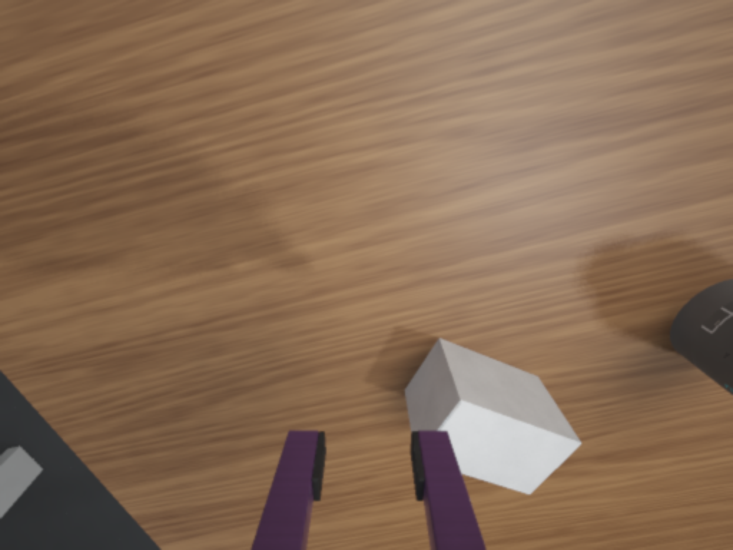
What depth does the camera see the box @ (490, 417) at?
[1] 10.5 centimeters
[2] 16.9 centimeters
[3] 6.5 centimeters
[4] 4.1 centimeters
[2] 16.9 centimeters
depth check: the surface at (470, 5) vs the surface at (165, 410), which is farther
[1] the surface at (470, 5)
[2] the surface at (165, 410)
[2] the surface at (165, 410)
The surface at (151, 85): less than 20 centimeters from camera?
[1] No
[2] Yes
[2] Yes
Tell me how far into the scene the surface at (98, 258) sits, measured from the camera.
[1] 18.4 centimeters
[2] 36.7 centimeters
[1] 18.4 centimeters
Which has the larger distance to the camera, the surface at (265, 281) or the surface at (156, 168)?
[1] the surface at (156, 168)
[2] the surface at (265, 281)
[2] the surface at (265, 281)
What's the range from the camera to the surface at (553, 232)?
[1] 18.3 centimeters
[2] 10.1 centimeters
[1] 18.3 centimeters
